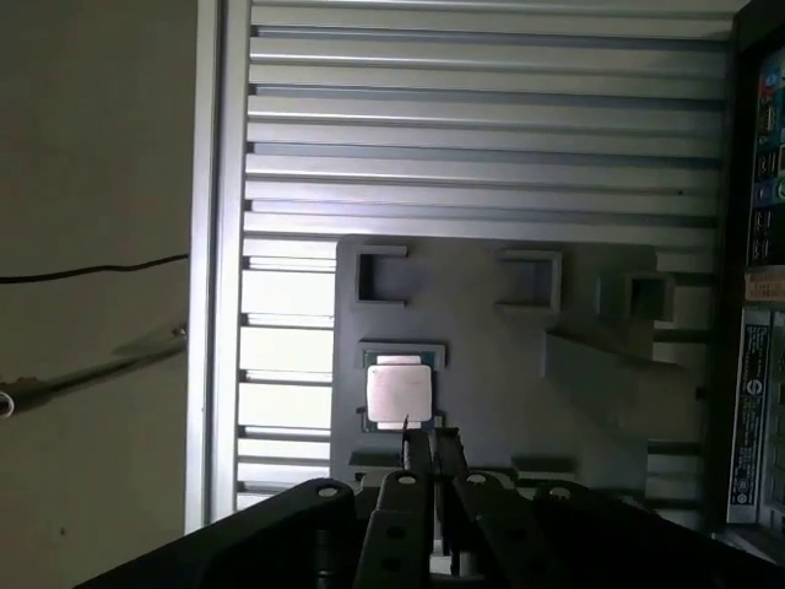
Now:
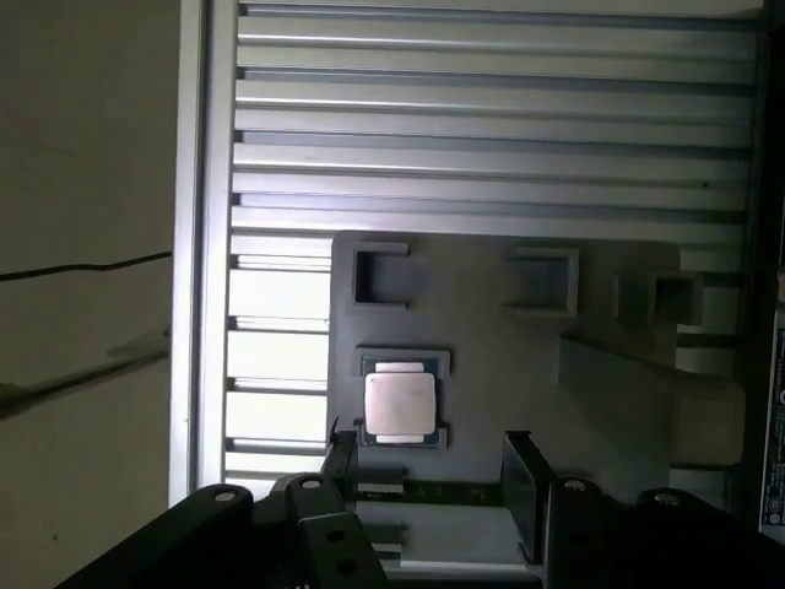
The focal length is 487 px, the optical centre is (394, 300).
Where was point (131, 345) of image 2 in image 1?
[137, 343]
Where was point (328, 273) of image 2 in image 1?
[333, 273]
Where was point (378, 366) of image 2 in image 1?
[379, 359]
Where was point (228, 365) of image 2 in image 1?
[241, 358]
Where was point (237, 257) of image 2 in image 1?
[248, 258]
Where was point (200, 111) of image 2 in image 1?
[215, 124]
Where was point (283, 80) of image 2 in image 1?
[292, 95]
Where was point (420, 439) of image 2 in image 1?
[417, 426]
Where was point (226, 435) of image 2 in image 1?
[238, 422]
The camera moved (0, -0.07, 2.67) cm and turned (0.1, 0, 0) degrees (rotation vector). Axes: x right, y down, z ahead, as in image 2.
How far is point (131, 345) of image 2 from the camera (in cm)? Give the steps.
Same point in image 1: (137, 343)
Lens distortion: small
With the camera's turn undone = (137, 343) rotated by (-0.1, 0, 0) degrees = (137, 344)
Parallax in x = 137 - 131 = 6 px, too small to triangulate
Depth by eye: about 113.2 cm
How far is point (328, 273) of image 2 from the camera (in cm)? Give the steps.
Same point in image 1: (333, 273)
Lens distortion: small
With the camera's turn undone = (333, 273) rotated by (-0.1, 0, 0) degrees = (333, 274)
Parallax in x = 333 - 328 = 5 px, too small to triangulate
Depth by eye: about 30.9 cm
